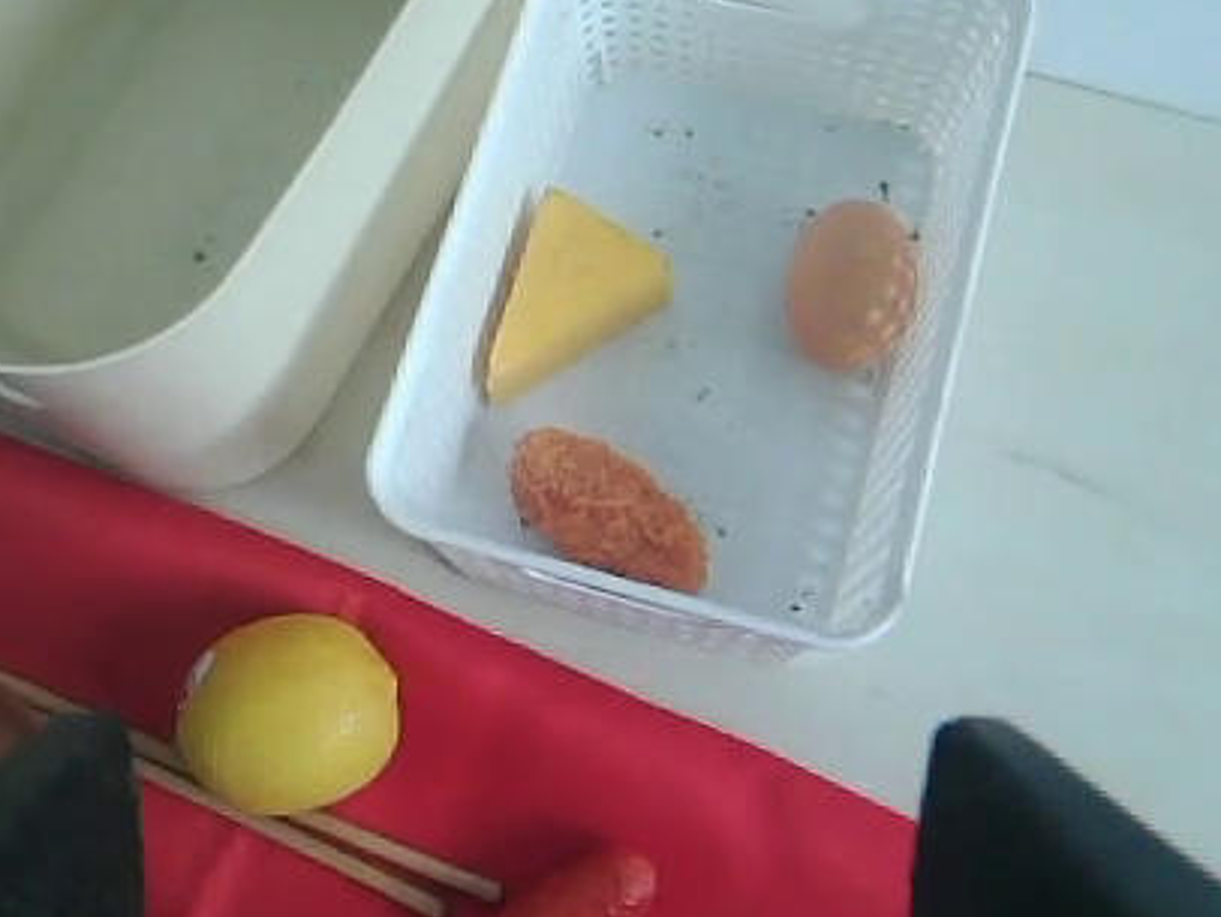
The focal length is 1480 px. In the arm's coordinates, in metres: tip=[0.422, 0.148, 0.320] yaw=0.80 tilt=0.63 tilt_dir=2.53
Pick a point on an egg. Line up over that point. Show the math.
Egg: pixel (852, 266)
Where the gripper would land: (629, 821)
Offset right in the image ≈ 0.071 m
Offset up in the image ≈ 0.168 m
Image right, in the arm's axes = (cos(yaw), sin(yaw)) = (cos(0.80), sin(0.80)) = (0.697, 0.717)
Image up, in the arm's axes = (-sin(yaw), cos(yaw)) = (-0.717, 0.697)
Move = offset right * image right + offset up * image up = 0.071 * (0.697, 0.717) + 0.168 * (-0.717, 0.697) = (-0.071, 0.168) m
Target = tip + move = (0.422, 0.148) + (-0.071, 0.168) = (0.351, 0.316) m
Length of the move = sqrt((-0.071)^2 + 0.168^2) = 0.182 m
Already lined up (within 0.02 m)? 0.182 >= 0.02, so no
